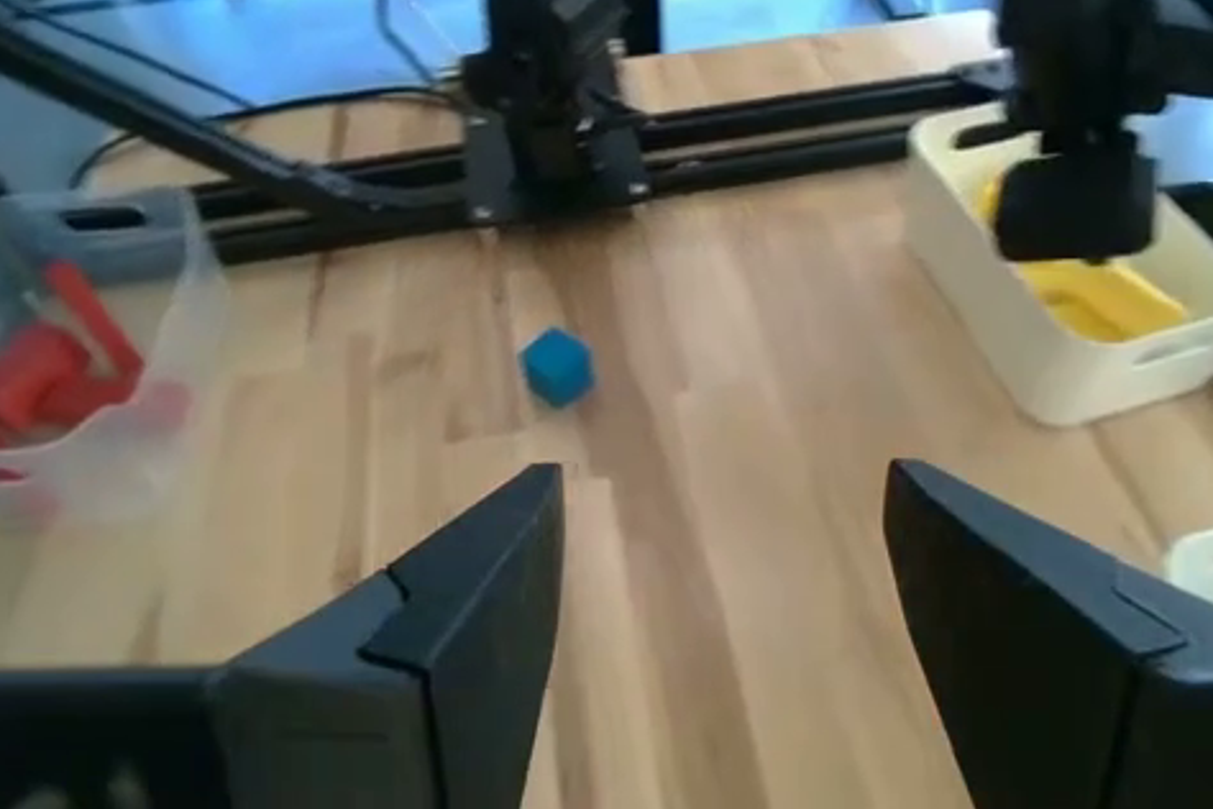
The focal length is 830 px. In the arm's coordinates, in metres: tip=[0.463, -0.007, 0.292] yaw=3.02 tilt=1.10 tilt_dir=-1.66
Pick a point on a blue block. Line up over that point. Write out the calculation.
Blue block: at (556, 362)
Going straight down, the gripper lands: below the picture
Error right in the picture ≈ -0.085 m
Error up in the picture ≈ 0.255 m
Picture right, in the arm's axes = (cos(yaw), sin(yaw)) = (cos(3.02), sin(3.02)) = (-0.993, 0.121)
Picture up, in the arm's axes = (-sin(yaw), cos(yaw)) = (-0.121, -0.993)
Move = error right × picture right + error up × picture up = -0.085 × (-0.993, 0.121) + 0.255 × (-0.121, -0.993) = (0.054, -0.264) m
Goal = tip + move = (0.463, -0.007) + (0.054, -0.264) = (0.517, -0.271) m
Distance to move = √(0.054² + (-0.264)²) = 0.269 m
Already lined up (within 0.02 m)? 0.269 ≥ 0.02, so no
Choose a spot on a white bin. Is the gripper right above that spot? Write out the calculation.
White bin: at (1076, 377)
Going straight down, the gripper lands: below the picture
Error right in the picture ≈ 0.192 m
Error up in the picture ≈ 0.221 m
Picture right, in the arm's axes = (cos(yaw), sin(yaw)) = (cos(3.02), sin(3.02)) = (-0.993, 0.121)
Picture up, in the arm's axes = (-sin(yaw), cos(yaw)) = (-0.121, -0.993)
Move = error right × picture right + error up × picture up = 0.192 × (-0.993, 0.121) + 0.221 × (-0.121, -0.993) = (-0.217, -0.196) m
Goal = tip + move = (0.463, -0.007) + (-0.217, -0.196) = (0.246, -0.203) m
Distance to move = √((-0.217)² + (-0.196)²) = 0.292 m
Lined up (within 0.02 m)? 0.292 ≥ 0.02, so no
